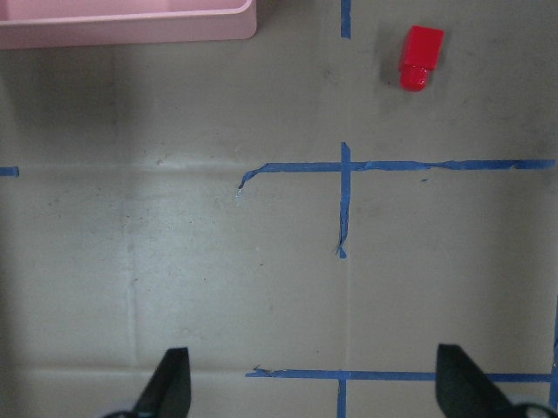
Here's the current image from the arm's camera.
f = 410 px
### If a marble started at the pink box located at column 132, row 30 and rolled straight toward the right edge of the photo, would it cross the photo's centre line? Answer in JSON.
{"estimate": "yes"}

### If you faced the camera, which of your ears, right or left, would be nearer to the red block located at column 420, row 56? Answer in JSON.
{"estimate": "left"}

